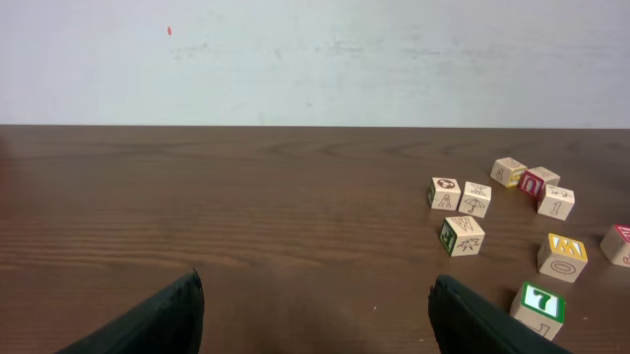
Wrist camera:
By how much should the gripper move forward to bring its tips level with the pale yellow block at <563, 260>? 167 millimeters
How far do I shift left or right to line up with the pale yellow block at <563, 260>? right by 236 millimeters
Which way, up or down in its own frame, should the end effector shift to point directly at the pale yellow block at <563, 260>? down
